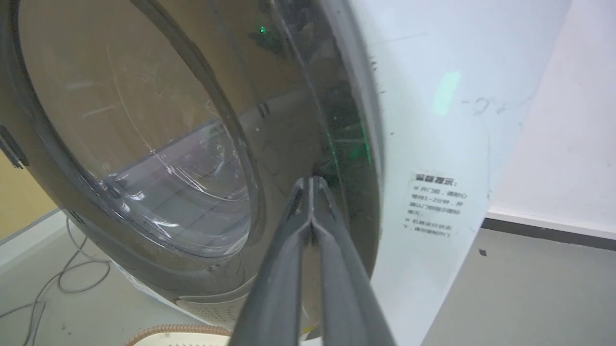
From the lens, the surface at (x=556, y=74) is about 0.476 metres away.
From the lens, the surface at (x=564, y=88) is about 0.483 metres away.
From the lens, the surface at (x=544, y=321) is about 0.495 metres away.
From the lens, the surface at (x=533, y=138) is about 0.552 metres away.
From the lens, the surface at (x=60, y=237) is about 0.774 metres away.
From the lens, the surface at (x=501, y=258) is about 0.636 metres away.
